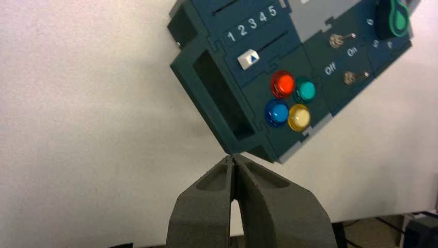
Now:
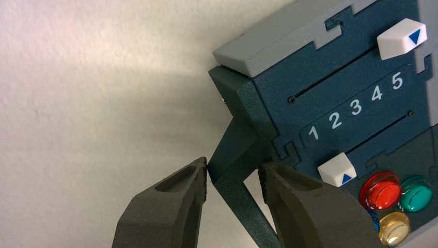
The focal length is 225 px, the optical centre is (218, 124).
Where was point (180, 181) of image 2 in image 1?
on the gripper
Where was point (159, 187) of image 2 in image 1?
on the gripper
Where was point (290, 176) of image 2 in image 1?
on the gripper
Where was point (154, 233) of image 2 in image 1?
on the gripper
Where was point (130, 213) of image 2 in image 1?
on the gripper
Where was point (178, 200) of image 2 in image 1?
on the gripper
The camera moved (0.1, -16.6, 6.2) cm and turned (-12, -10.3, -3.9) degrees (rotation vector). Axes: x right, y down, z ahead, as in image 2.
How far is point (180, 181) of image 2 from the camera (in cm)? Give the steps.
In image 1: it moves with the camera, so can't triangulate
Estimated depth ≈ 9.9 cm
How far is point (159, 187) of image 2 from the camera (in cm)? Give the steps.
In image 1: it moves with the camera, so can't triangulate
Estimated depth ≈ 9.2 cm
